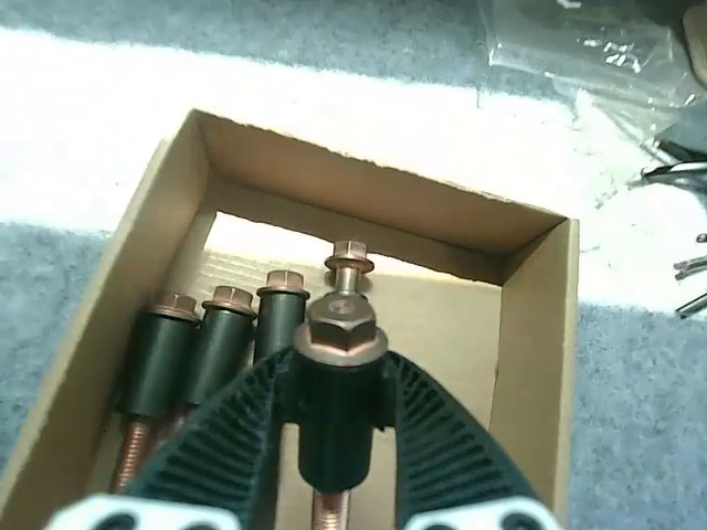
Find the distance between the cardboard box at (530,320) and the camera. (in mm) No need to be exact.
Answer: 194
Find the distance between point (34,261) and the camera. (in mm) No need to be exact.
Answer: 191
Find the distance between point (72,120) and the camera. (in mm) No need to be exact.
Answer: 213
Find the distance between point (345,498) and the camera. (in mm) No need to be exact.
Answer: 128
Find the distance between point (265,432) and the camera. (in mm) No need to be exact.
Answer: 94
